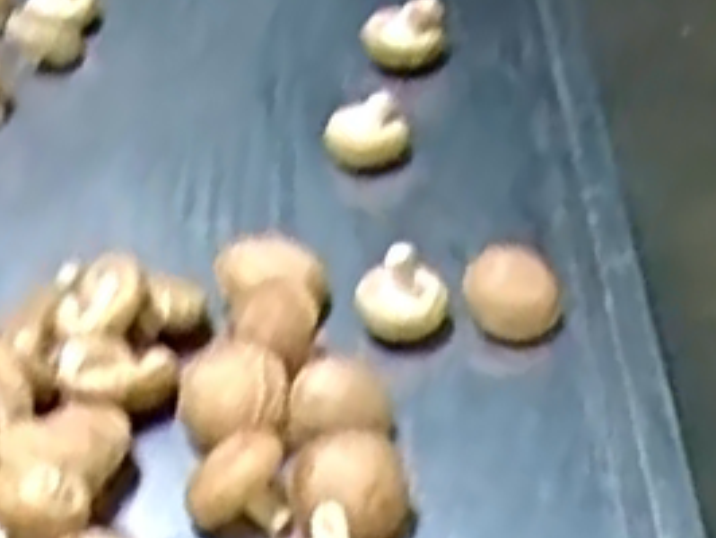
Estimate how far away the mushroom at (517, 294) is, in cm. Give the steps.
Edges: (511, 242), (512, 346)
Real span ≈ 5.5 cm
Span in pixels = √((512 - 511)² + (346 - 242)²) = 104 px
Focal length ≈ 1550 px
Distance = focal length · real span / span in pixels = 1550 · 5.5 / 104 = 82.0 cm
